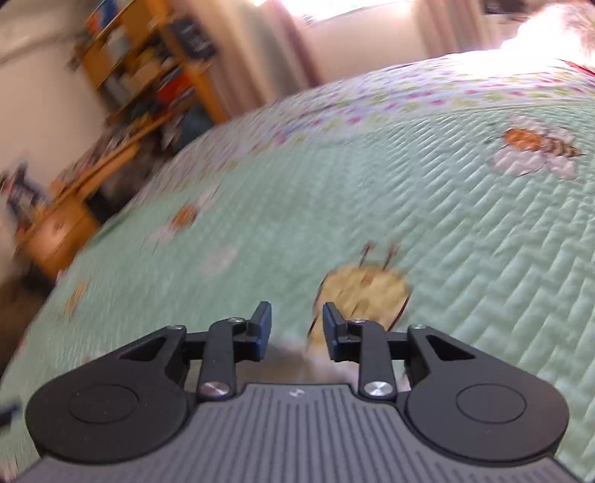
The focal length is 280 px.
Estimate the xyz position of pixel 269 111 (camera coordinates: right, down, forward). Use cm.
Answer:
(-12.8, -55.1, 106.5)

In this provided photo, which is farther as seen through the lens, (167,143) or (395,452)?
(167,143)

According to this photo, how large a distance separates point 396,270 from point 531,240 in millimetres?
126

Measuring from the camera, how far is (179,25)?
1351 millimetres

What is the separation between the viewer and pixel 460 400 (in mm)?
48

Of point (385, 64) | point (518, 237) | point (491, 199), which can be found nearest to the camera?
point (518, 237)

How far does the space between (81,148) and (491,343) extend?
8.018 ft

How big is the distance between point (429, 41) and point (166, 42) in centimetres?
189.7

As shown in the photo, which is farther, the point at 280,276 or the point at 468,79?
the point at 468,79

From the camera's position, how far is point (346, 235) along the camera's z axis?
28.0cm

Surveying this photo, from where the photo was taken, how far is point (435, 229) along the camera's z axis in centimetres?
23.3

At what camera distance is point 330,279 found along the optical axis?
24.4cm

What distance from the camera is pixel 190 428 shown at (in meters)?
0.045

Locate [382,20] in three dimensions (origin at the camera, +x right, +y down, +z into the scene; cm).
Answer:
(61.5, -164.2, 148.7)

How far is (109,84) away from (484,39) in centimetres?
290.8

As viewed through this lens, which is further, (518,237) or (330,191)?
(330,191)

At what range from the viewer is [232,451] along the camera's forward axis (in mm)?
40

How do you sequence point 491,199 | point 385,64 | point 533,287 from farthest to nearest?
1. point 385,64
2. point 491,199
3. point 533,287

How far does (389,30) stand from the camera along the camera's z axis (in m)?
1.523

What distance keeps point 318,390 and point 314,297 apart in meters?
0.177

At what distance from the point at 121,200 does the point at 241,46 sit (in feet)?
4.434

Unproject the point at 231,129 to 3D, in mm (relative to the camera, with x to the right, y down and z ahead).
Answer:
(-296, -497, 1111)

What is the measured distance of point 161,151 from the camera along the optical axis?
1922 mm
